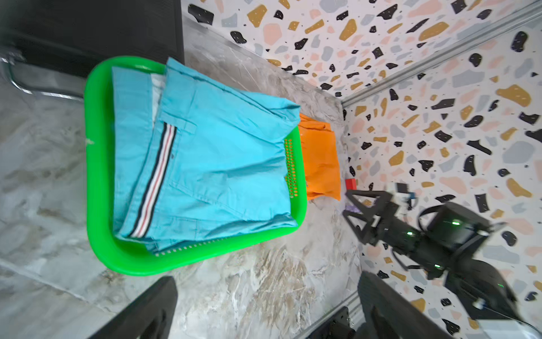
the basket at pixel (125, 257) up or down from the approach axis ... Down
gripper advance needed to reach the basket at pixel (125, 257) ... 9.4 centimetres
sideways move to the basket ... Left by 16.9 centimetres
